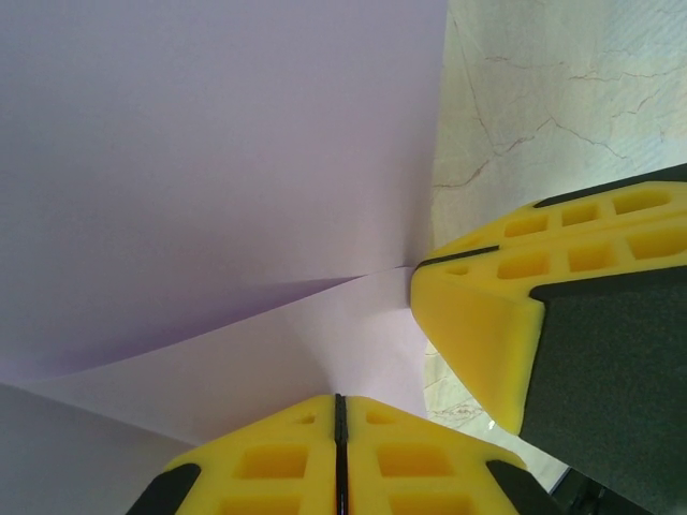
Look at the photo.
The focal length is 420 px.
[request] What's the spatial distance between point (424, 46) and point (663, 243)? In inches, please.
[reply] 2.5 inches.
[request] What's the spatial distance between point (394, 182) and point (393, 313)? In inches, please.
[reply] 1.4 inches.
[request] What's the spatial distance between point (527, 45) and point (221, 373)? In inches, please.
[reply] 4.9 inches.
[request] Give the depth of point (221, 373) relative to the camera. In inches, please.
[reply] 3.3 inches.
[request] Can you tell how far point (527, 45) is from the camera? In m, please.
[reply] 0.124 meters.
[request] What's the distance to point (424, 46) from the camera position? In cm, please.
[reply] 9.7 centimeters.
